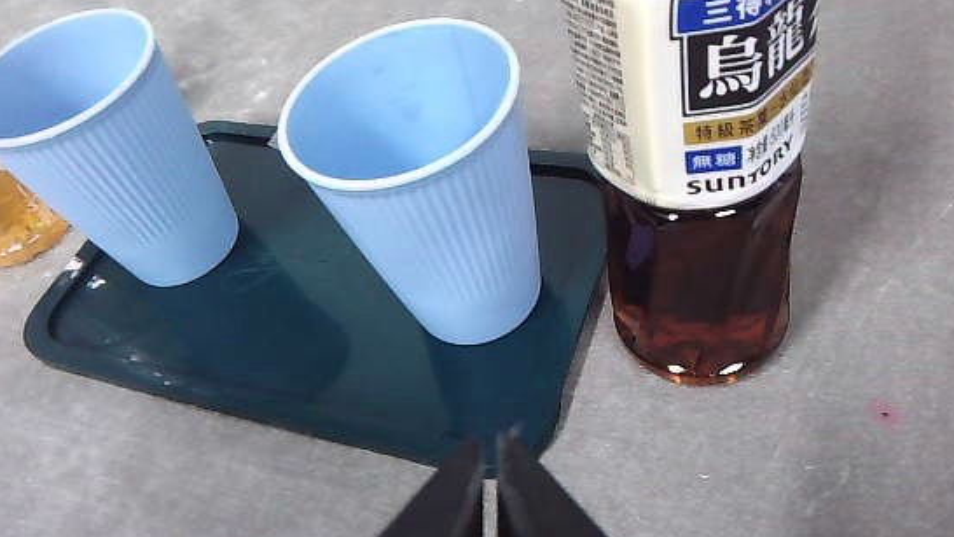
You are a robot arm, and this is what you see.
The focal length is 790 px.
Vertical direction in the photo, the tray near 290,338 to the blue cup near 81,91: up.
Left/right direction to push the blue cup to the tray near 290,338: right.
